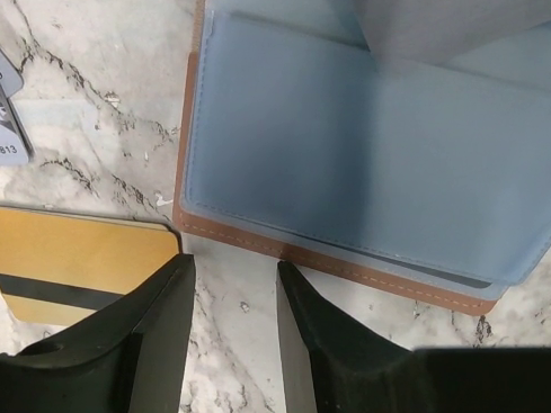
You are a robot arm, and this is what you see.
the card holder seen at x=372, y=155 distance from lens (mm): 110
foreground pick, pixel x=231, y=370 vs pixel x=313, y=265: pixel x=313, y=265
pixel x=520, y=165 z distance from camera (mm): 107
